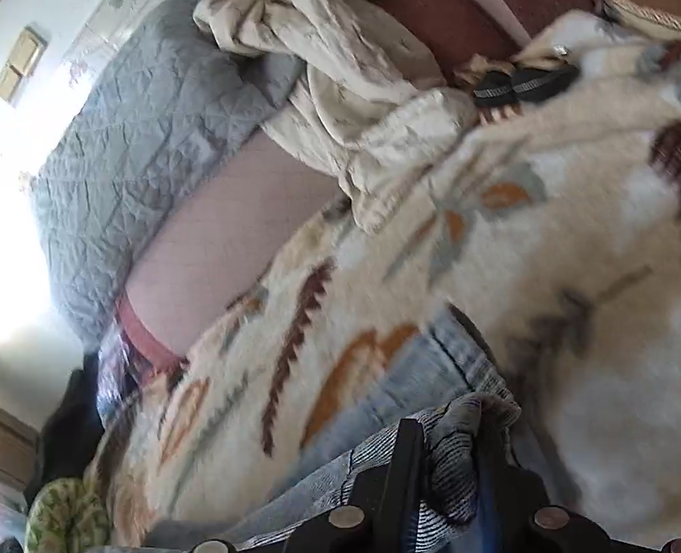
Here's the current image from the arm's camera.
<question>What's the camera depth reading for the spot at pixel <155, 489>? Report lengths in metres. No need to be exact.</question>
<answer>0.58</answer>
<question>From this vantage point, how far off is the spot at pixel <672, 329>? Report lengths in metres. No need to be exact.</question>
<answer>0.17</answer>
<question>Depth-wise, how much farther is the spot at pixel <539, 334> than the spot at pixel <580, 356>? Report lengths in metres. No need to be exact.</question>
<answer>0.03</answer>
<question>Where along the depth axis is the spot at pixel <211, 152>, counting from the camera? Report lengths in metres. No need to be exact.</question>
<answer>0.60</answer>
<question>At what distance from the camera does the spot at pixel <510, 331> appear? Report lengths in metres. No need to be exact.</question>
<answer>0.25</answer>
